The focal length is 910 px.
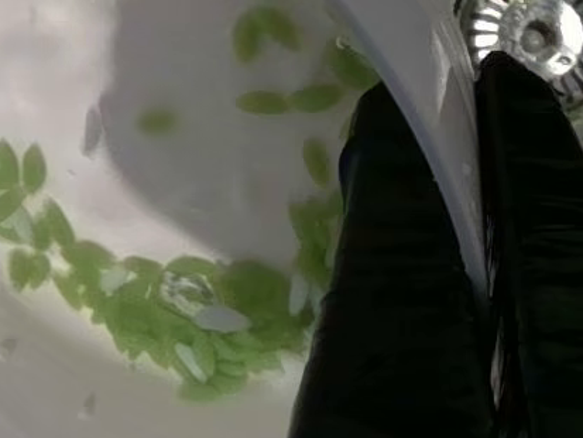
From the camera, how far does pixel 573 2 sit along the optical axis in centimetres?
40.0

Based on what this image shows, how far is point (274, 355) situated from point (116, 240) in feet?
0.115

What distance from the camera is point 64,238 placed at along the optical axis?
17.1 centimetres

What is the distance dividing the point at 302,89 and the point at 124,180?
0.038 meters

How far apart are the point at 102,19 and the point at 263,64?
29mm

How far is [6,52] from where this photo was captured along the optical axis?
0.539ft

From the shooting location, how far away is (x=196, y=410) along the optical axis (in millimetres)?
168

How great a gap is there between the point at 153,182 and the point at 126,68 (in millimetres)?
20

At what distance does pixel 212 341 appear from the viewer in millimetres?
163

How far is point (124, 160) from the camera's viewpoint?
16.4cm

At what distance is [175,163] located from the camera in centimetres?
16.1

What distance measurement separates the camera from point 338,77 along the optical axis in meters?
0.146

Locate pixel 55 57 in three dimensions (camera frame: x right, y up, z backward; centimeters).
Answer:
(-4.1, 2.8, -16.2)

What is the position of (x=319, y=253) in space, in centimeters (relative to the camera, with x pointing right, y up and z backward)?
(0.5, -0.6, -15.5)

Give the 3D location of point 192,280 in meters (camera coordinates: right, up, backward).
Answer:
(-0.017, -0.010, -0.163)

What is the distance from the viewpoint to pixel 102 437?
0.559ft
